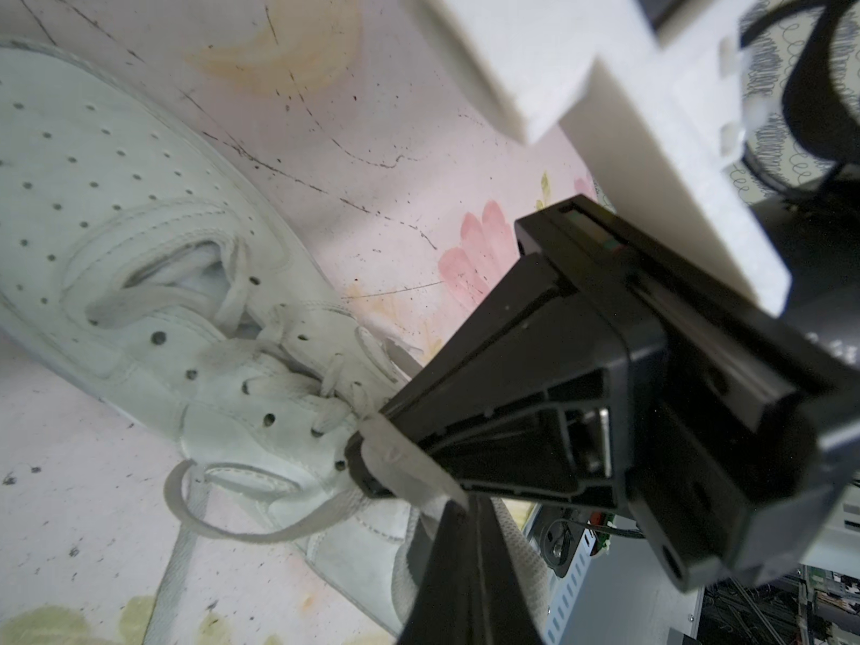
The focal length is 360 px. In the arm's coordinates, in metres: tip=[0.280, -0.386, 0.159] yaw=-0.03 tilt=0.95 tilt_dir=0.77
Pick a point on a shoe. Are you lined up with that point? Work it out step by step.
Shoe: at (131, 260)
Going straight down, the gripper lands at: (282, 445)
Gap right in the image ≈ -0.069 m
Gap up in the image ≈ 0.067 m
Image right, in the arm's axes = (cos(yaw), sin(yaw)) = (cos(-0.03), sin(-0.03)) = (1.000, -0.030)
Image up, in the arm's axes = (-sin(yaw), cos(yaw)) = (0.030, 1.000)
Move = gap right × image right + gap up × image up = -0.069 × (1.000, -0.030) + 0.067 × (0.030, 1.000) = (-0.067, 0.069) m
Target = tip + move = (0.280, -0.386) + (-0.067, 0.069) = (0.213, -0.317) m
Distance to move = √((-0.067)² + 0.069²) = 0.096 m
Lined up (within 0.02 m)? 0.096 ≥ 0.02, so no
